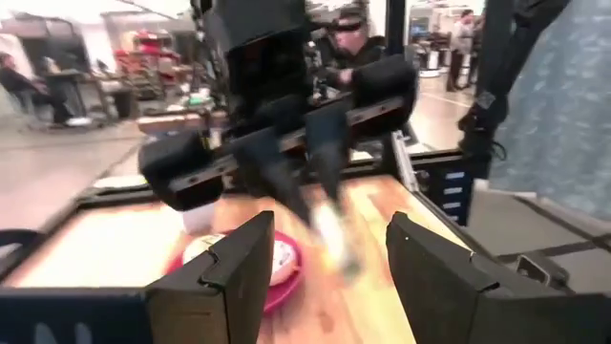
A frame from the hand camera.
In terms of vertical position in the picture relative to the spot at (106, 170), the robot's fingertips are further down.
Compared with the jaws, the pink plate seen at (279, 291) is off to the left.
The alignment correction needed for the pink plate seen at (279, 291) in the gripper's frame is 49 mm to the left and 230 mm down.
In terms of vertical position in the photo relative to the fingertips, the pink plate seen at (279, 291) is further down.
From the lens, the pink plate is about 409 mm away.
